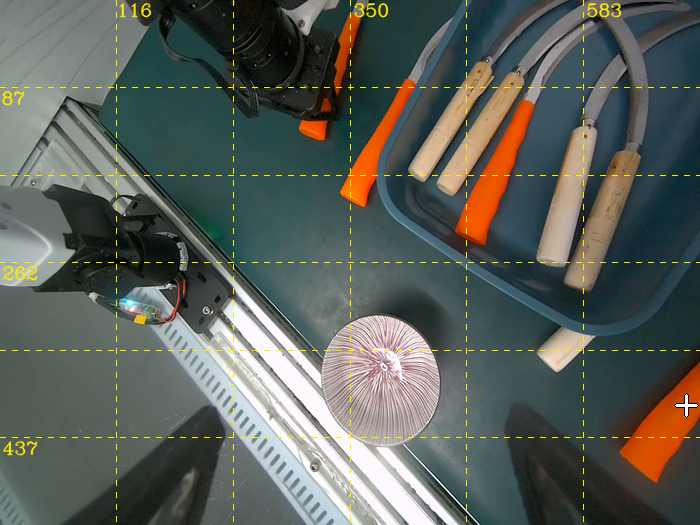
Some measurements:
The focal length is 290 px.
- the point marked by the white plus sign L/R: right
